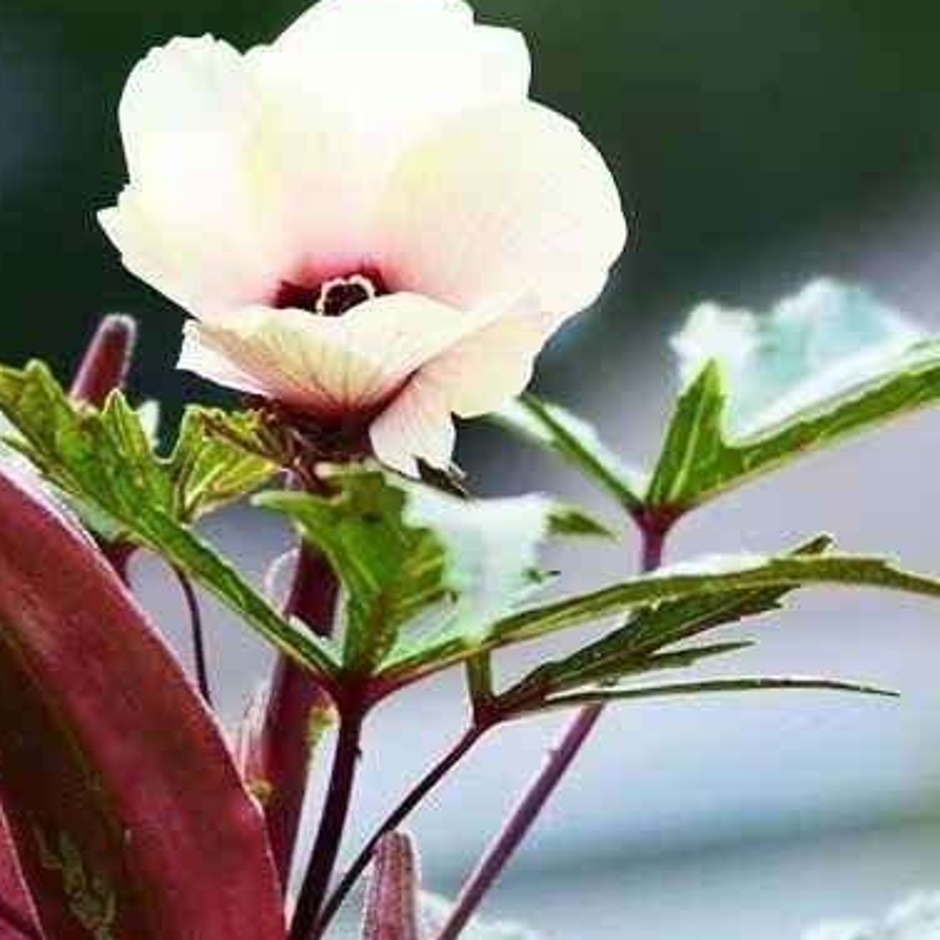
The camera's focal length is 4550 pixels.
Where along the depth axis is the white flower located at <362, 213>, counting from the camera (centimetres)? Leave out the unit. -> 55
